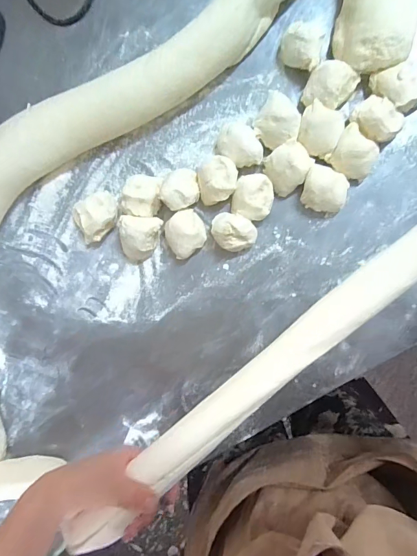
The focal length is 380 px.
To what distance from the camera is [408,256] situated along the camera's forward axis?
1.248ft

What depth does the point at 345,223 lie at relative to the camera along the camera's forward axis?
0.470 metres

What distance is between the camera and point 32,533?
34.6cm

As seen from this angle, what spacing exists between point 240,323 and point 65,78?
0.398 metres

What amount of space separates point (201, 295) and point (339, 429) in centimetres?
34.9

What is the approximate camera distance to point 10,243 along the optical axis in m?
0.531

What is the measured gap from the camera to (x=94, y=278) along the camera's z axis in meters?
0.517

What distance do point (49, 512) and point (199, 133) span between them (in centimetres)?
44.7

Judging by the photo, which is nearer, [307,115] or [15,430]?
[307,115]

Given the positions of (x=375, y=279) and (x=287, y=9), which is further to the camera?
(x=287, y=9)

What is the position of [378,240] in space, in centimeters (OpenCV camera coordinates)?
(20.8, -4.6, 46.4)

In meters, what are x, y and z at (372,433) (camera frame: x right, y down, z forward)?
(0.267, 0.252, 0.617)

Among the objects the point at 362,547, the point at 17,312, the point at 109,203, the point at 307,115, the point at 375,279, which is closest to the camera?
the point at 362,547

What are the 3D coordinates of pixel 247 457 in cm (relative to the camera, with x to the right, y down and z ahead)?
(5.9, 27.5, 58.0)

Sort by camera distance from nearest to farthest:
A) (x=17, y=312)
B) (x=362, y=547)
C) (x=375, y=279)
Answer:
(x=362, y=547), (x=375, y=279), (x=17, y=312)

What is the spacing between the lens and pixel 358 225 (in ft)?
1.534

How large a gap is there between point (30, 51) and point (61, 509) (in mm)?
547

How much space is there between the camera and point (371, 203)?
464mm

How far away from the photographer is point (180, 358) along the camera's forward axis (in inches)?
19.91

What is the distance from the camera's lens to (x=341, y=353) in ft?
1.575

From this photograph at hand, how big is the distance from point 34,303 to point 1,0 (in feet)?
1.323

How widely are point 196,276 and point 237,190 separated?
122mm
